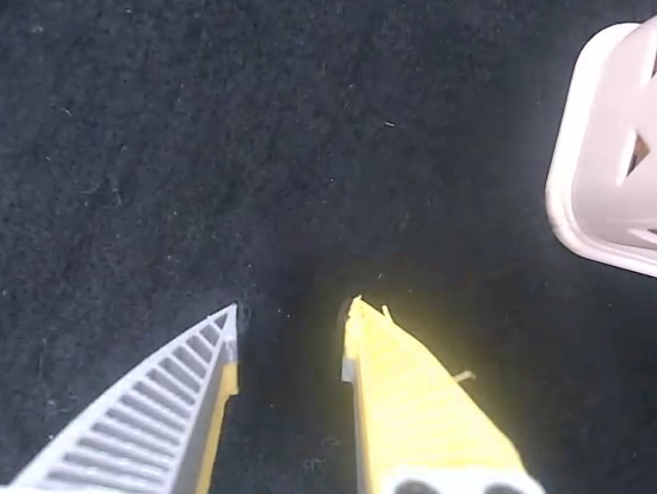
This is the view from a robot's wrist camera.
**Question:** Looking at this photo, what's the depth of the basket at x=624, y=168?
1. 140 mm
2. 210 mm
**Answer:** 1. 140 mm

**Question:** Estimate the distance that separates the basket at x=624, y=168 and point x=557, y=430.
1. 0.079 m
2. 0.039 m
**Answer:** 1. 0.079 m

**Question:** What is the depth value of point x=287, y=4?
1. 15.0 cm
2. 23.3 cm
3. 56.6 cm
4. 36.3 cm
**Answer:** 1. 15.0 cm

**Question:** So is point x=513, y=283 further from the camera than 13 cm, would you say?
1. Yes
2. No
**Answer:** 1. Yes

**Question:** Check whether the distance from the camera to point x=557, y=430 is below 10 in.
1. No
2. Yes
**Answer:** 2. Yes

